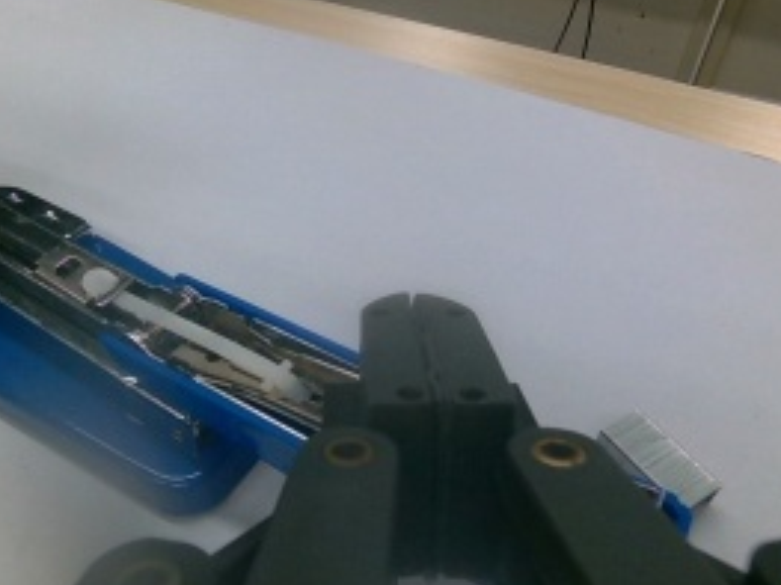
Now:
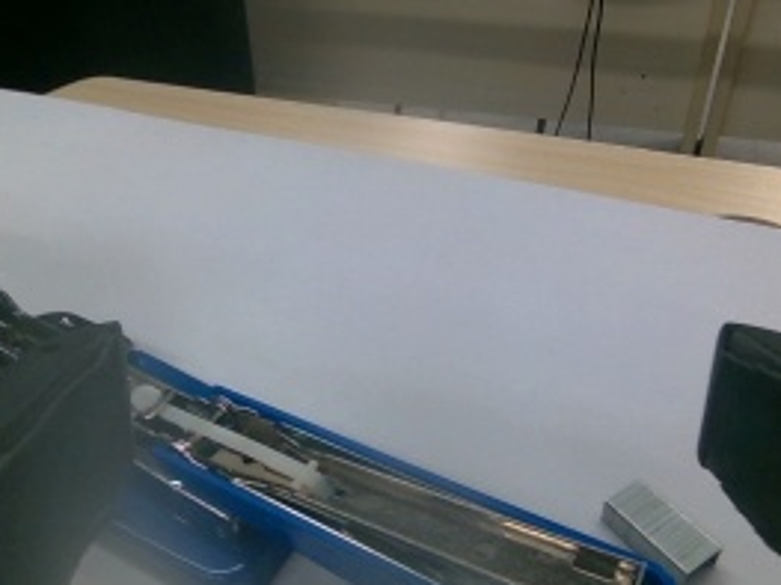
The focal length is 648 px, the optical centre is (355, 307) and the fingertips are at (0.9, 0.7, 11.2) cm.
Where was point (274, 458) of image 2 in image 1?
[243, 356]
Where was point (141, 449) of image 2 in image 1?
[91, 340]
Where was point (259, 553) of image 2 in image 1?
[220, 461]
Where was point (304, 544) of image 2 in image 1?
[270, 451]
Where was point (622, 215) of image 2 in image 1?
[627, 136]
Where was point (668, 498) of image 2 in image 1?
[667, 433]
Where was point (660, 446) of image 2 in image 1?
[659, 381]
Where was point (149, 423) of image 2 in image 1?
[102, 310]
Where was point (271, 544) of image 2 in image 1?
[234, 452]
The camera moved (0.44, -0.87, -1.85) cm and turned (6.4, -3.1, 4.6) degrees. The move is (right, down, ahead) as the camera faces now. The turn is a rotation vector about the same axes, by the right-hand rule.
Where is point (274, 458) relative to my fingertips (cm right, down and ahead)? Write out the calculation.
Same point in image 1: (243, 356)
Lens distortion: small
Corrected for the turn = (243, 356) rotated by (-6.4, 3.1, -4.6) degrees = (285, 437)
Parallax in y = 437 − 458 = -21 px
Pixels from centre = 437 − 307 = 130 px
Depth = (focal length × move down − pixels from centre × move ahead) / parallax = (648 × (-0.87) − 130 × (-1.85)) / (-21) = (-563.76 − (-240.5)) / (-21) = -323.26 / (-21) = 15.4 cm
Right of the camera = (x − centre x) × depth / focal length = (274 − 355) × 15.4 / 648 = -1.9 cm
Down from the camera = (y − centre y) × depth / focal length = (458 − 307) × 15.4 / 648 = 3.6 cm
Offset = (right, down, depth) − fingertips = (-1.9, 3.6, 15.4) − (0.9, 0.7, 11.2) = (-2.8, 2.9, 4.2) cm
Between the fingers? no
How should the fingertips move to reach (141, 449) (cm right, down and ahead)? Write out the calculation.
Same point in image 1: (91, 340)
Lens distortion: small, but the point shifts too little to triangulate reliably
Estimated depth ≈ 16.3 cm
Right of the camera = (x − centre x) × depth / focal length = (141 − 355) × 16.3 / 648 = -5.4 cm
Down from the camera = (y − centre y) × depth / focal length = (449 − 307) × 16.3 / 648 = 3.6 cm
Offset = (right, down, depth) − fingertips = (-5.4, 3.6, 16.3) − (0.9, 0.7, 11.2) = (-6.3, 2.9, 5.1) cm
Between the fingers? no
